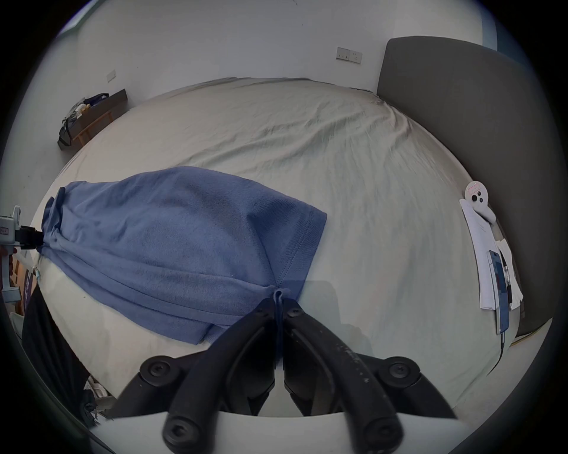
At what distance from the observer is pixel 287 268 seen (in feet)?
0.446

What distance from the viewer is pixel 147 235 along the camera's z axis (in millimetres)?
137

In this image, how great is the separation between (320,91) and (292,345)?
0.897 meters

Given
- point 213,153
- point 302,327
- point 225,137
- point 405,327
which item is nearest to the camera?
point 302,327

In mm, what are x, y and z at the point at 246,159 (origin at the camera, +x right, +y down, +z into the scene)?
(-54, -97, 224)

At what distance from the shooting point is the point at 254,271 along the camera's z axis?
12.8 centimetres

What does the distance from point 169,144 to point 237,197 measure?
260mm

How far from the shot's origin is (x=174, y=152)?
240mm

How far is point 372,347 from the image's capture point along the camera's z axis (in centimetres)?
10.1

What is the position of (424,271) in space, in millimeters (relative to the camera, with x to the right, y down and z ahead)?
(153, 48, 136)

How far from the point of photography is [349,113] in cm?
39.9

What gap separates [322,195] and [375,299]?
125 mm

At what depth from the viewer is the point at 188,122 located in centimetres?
33.0

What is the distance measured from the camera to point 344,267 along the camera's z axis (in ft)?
0.465

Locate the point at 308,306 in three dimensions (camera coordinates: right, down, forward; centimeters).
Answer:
(1.9, 6.3, 12.2)

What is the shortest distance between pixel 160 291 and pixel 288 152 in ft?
0.783

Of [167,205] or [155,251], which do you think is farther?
[167,205]

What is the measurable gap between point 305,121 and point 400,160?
0.217 metres

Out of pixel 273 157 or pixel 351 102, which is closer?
pixel 273 157

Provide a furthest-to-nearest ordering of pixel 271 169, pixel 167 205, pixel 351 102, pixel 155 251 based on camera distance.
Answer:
pixel 351 102, pixel 271 169, pixel 167 205, pixel 155 251

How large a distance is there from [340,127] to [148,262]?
1.342ft

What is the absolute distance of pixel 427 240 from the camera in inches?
6.23
